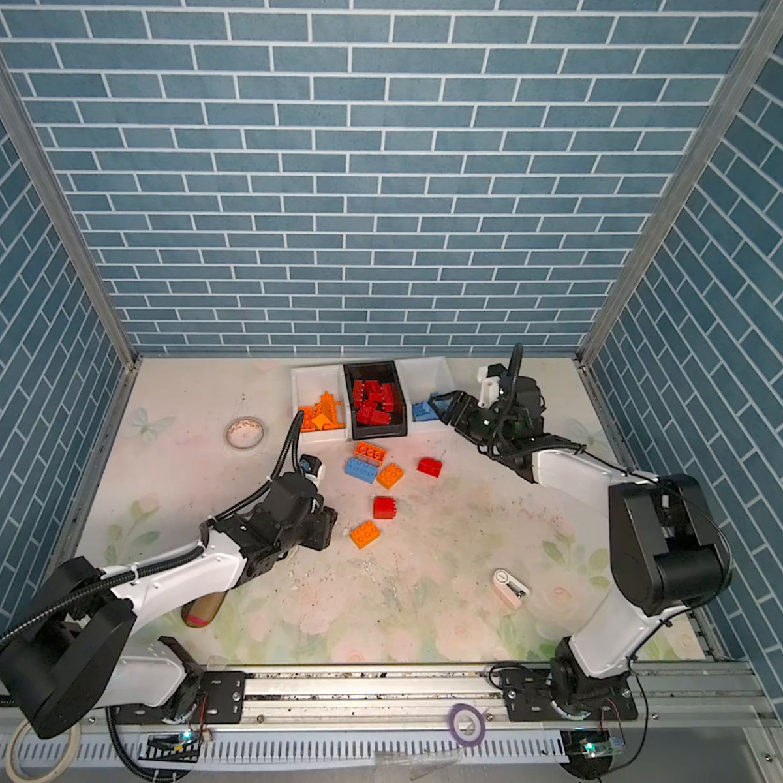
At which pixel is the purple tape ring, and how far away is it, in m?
(467, 725), 0.733 m
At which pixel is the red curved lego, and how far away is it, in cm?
(425, 465), 101.4 cm
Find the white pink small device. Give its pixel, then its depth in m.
(509, 587), 0.849 m
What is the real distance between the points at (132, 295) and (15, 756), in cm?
87.4
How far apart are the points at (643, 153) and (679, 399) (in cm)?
46.9
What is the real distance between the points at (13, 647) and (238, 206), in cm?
80.6
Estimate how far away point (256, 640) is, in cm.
81.1
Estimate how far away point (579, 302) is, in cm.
115.0
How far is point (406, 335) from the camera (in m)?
1.229
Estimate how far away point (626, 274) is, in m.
1.064
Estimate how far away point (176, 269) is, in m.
1.071
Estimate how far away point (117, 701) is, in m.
0.538
